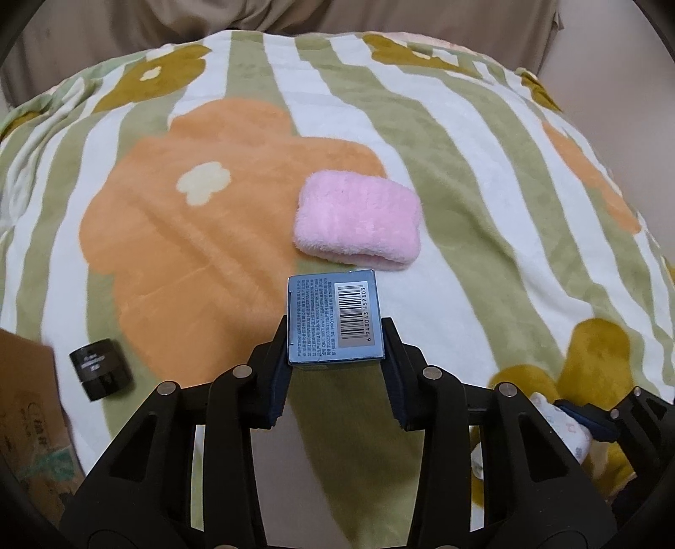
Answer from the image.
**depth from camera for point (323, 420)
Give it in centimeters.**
12 centimeters

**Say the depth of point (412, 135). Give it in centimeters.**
22 centimeters

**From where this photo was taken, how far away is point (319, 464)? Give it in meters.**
0.11 meters

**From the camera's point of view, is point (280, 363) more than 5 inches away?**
no

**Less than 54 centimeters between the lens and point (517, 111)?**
yes

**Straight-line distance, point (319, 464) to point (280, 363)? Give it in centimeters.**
8 centimeters

